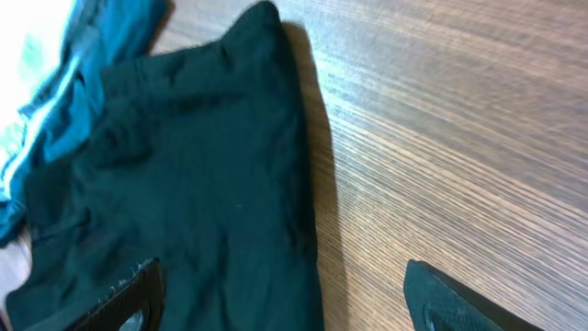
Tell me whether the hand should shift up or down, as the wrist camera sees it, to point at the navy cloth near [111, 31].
up
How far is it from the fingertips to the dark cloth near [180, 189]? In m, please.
0.167 metres
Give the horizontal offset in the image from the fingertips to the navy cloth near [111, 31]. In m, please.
left: 0.190 metres
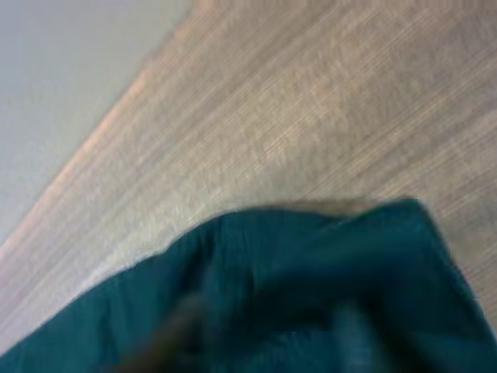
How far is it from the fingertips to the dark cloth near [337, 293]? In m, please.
0.086 metres
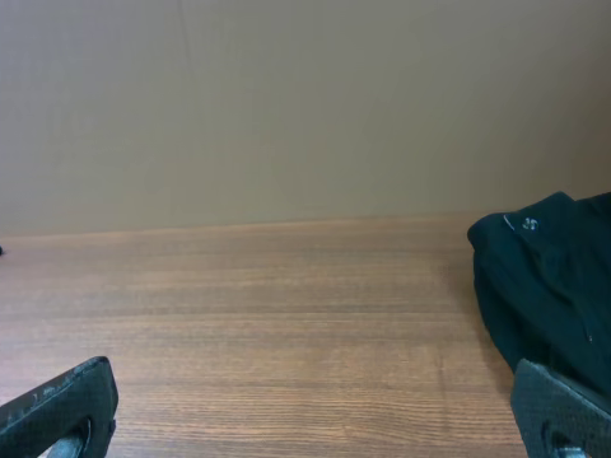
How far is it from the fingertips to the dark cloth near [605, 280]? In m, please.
0.335 metres
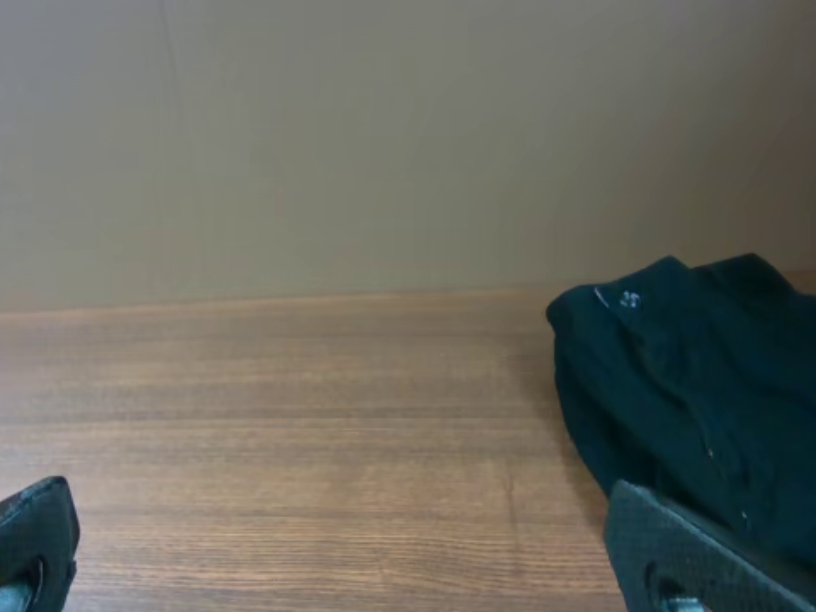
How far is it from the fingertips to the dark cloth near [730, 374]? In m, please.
0.335 metres
